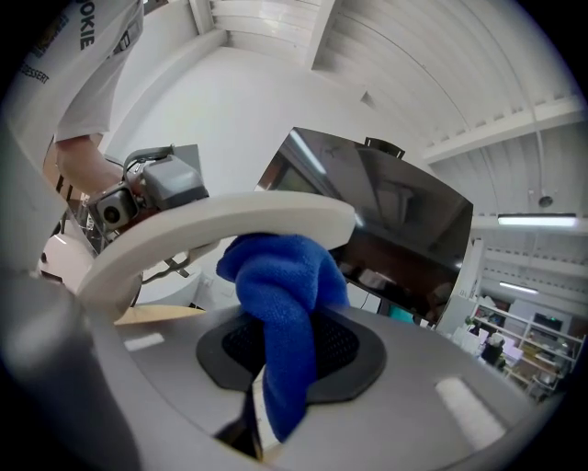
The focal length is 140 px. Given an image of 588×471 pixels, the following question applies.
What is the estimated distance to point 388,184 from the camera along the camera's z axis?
0.611m

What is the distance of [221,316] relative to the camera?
2.70 inches

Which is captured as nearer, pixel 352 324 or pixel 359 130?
pixel 352 324

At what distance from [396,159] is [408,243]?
46.0 cm

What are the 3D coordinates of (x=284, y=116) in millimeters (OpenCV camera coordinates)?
(-107, -1163, 1157)

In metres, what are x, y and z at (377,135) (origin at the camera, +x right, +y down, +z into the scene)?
(0.915, -1.071, 1.226)

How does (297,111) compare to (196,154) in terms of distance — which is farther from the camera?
(297,111)

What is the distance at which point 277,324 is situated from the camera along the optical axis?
2.91 inches

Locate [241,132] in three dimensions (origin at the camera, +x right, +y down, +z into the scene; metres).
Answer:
(-0.516, -0.957, 1.111)

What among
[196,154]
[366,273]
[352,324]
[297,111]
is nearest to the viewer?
[352,324]

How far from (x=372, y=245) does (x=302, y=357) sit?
0.627 meters

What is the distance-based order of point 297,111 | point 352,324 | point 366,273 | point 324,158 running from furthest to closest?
1. point 297,111
2. point 324,158
3. point 366,273
4. point 352,324

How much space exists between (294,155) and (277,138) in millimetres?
607

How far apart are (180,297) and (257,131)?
1499 millimetres

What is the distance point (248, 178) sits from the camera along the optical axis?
44.30 inches

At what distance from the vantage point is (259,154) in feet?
3.732

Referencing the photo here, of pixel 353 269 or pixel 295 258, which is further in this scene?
pixel 353 269

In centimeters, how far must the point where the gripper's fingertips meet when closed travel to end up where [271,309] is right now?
3.4

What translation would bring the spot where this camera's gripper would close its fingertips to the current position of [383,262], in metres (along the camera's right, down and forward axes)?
(0.417, 0.090, 0.463)

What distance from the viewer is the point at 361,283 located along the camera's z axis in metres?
0.582

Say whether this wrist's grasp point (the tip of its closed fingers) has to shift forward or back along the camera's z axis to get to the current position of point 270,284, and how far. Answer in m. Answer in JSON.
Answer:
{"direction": "back", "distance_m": 0.028}

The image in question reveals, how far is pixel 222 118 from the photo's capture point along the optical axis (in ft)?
3.531

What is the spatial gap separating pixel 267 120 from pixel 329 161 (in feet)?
3.144

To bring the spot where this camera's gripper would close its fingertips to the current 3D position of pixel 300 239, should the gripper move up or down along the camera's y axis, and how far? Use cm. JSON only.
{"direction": "up", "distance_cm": 4.8}

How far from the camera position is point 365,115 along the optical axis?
1.229m

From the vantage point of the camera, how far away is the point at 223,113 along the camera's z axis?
1.074 metres

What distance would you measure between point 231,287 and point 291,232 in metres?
1.167
